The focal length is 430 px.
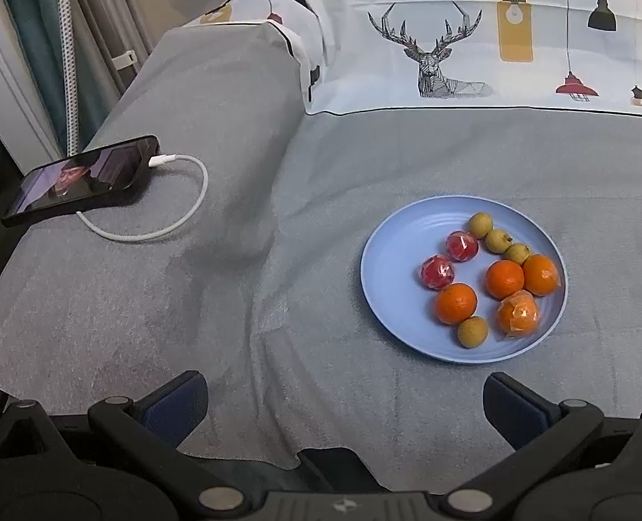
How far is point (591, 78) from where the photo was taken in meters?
0.582

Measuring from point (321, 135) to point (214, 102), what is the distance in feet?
0.727

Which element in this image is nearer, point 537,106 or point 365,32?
point 537,106

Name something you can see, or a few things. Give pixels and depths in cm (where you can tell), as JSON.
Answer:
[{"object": "white charging cable", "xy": [159, 233]}, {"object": "deer-print cloth", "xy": [532, 47], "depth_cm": 59.9}, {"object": "light blue plate", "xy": [395, 246], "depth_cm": 42.3}, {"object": "black phone", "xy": [82, 179], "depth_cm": 31.4}]

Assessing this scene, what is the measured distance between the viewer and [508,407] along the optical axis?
0.370 feet

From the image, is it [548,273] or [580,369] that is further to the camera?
[548,273]

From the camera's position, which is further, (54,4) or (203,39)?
(54,4)

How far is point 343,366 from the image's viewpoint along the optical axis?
1.175 feet

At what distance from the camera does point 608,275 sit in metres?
0.365

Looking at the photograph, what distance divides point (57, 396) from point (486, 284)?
362mm

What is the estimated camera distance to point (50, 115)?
2.638 feet

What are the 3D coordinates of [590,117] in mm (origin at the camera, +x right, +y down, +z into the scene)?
(416, -229, 539)

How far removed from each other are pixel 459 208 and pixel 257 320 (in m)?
0.242

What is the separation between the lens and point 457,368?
339mm

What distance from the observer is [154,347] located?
0.259 metres

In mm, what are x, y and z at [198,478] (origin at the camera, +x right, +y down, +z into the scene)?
(-22, 38, 65)

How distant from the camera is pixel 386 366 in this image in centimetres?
35.2

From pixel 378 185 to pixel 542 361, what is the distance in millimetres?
279
